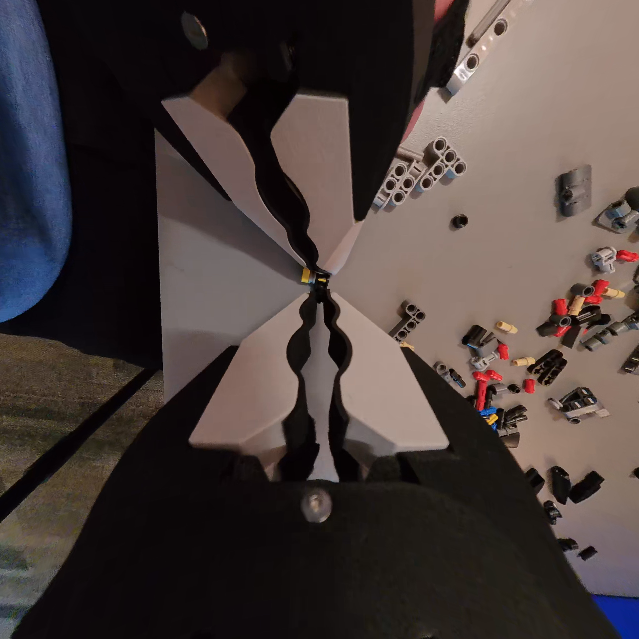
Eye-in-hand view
Operator: What distance separates the point at (156, 342) from the camera?
Robot: Relative to the camera, the point at (156, 342) sits at a depth of 29.2 cm.
Operator: how much further is the point at (130, 413) than the point at (350, 26) from the cam
Robot: The depth gap between the point at (350, 26) and the farther point at (130, 413) is 103.9 cm.
Operator: Find out if the point at (200, 622) is farther than 7 cm from the camera
(yes/no)
Robot: No.
Operator: I want to know how far the point at (347, 325) is from the camera.
Robot: The camera sees the point at (347, 325) at a depth of 10.4 cm.
Operator: What is the depth value of the point at (504, 255)?
Robot: The point at (504, 255) sits 16.4 cm from the camera.
Operator: How much distance separates the camera from the point at (438, 66)?
Robot: From the lens, the point at (438, 66) is about 6.9 cm away.
Operator: How far do you reckon the point at (347, 325) is from the point at (130, 413)?
Robot: The distance from the point at (347, 325) to the point at (130, 413) is 131.0 cm.
